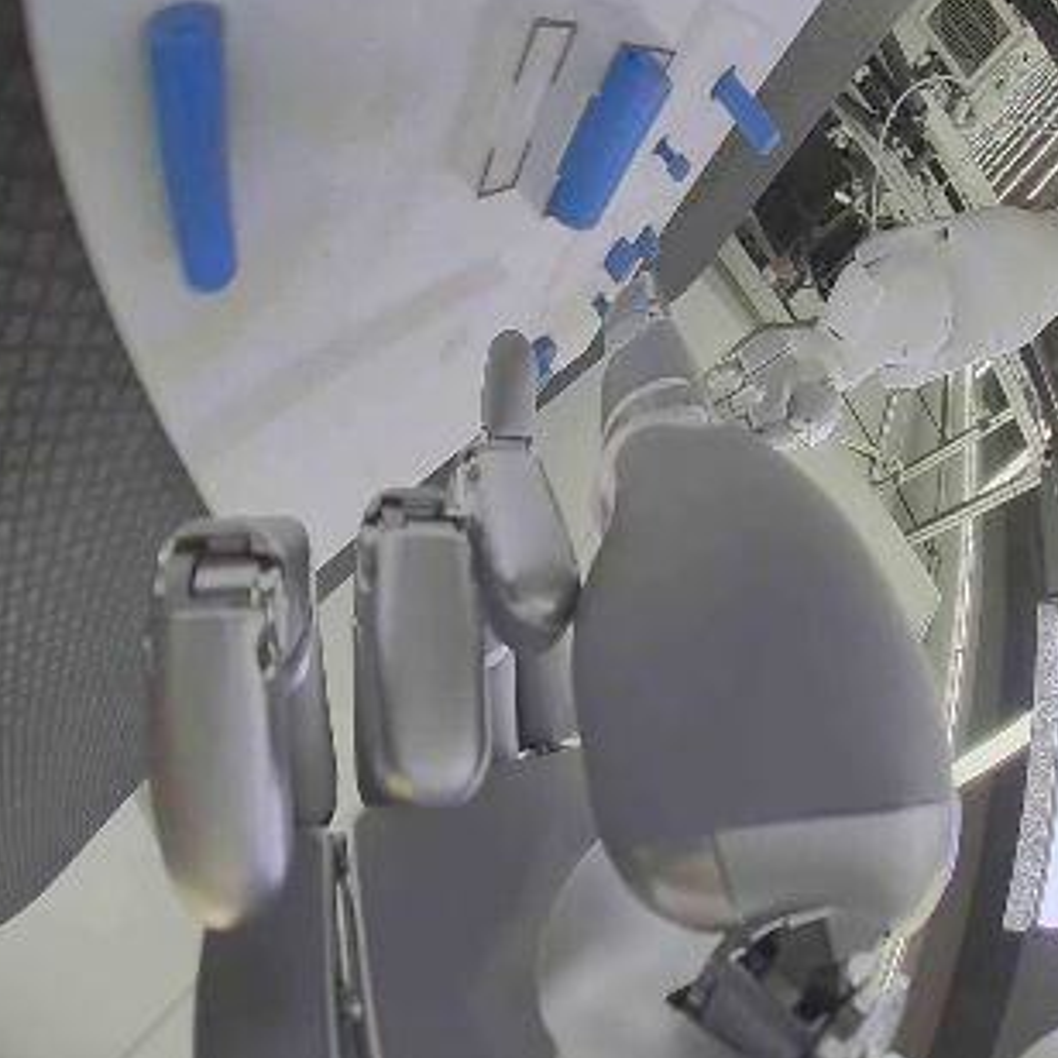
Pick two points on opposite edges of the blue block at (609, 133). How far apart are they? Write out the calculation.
Real size ≈ 6.4 cm
Edge pixels: (561, 218), (655, 54)
Apparent size = sqrt((655 - 561)^2 + (218 - 54)^2) = 189 px
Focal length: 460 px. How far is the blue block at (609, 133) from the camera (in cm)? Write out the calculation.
Depth = focal length * real size / apparent size = 460 * 6.4 / 189 = 15.6 cm
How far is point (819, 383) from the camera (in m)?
0.382
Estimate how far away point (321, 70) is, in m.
0.082
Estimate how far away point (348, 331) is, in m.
0.164
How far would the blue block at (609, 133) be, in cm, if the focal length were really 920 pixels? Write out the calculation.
Depth = focal length * real size / apparent size = 920 * 6.4 / 189 = 31.2 cm
